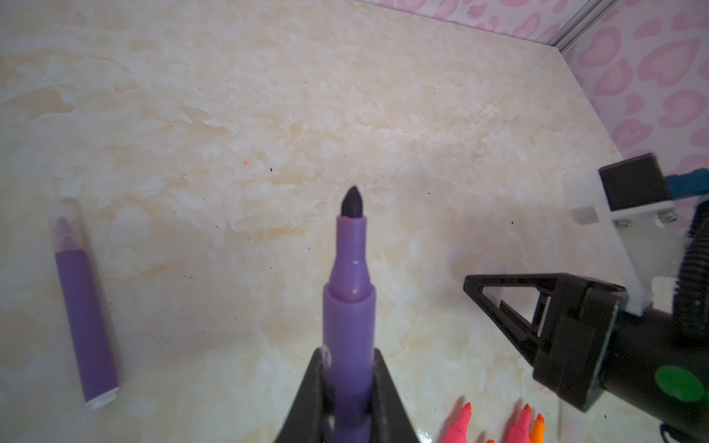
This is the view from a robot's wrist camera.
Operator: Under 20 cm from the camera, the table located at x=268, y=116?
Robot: no
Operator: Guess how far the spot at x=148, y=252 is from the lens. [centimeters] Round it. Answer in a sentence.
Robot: The distance between the camera and the spot at x=148, y=252 comes out to 20 cm.
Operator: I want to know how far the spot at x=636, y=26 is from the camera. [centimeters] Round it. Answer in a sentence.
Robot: From where the picture was taken, the spot at x=636, y=26 is about 49 cm away.
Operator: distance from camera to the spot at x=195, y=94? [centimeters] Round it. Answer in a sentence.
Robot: The range from the camera to the spot at x=195, y=94 is 25 cm.
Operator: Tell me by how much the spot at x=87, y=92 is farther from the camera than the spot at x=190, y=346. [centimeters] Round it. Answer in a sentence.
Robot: Along the depth axis, the spot at x=87, y=92 lies beyond the spot at x=190, y=346 by 4 cm.
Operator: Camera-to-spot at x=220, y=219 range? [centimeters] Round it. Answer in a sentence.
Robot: Relative to the camera, the spot at x=220, y=219 sits at a depth of 22 cm.
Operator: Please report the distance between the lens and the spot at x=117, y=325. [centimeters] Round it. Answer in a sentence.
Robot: The spot at x=117, y=325 has a depth from the camera of 17 cm.
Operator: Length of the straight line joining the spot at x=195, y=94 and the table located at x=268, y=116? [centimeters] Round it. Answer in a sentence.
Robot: Measured in 3D, the distance from the spot at x=195, y=94 to the table located at x=268, y=116 is 7 cm.
